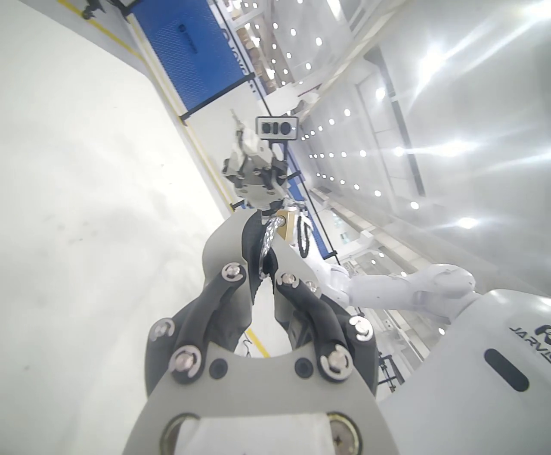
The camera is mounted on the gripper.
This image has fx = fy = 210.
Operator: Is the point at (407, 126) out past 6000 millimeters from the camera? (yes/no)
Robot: No.
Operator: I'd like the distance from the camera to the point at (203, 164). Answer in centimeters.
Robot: The point at (203, 164) sits about 307.5 centimeters away.
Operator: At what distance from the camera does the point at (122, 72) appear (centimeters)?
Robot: Approximately 44.5 centimeters.
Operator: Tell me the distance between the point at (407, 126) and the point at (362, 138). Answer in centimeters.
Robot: About 142.0 centimeters, straight-line.
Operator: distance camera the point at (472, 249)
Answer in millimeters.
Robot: Looks like 4435 millimeters.
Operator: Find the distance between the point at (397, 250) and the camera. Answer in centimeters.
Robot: The depth is 550.5 centimeters.
